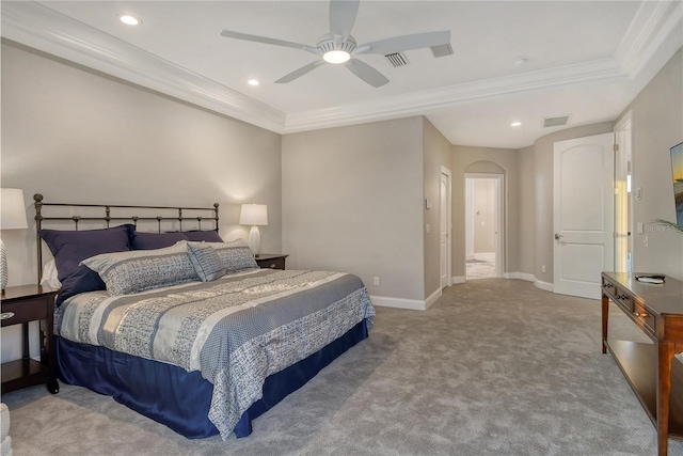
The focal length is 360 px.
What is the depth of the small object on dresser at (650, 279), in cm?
259.9
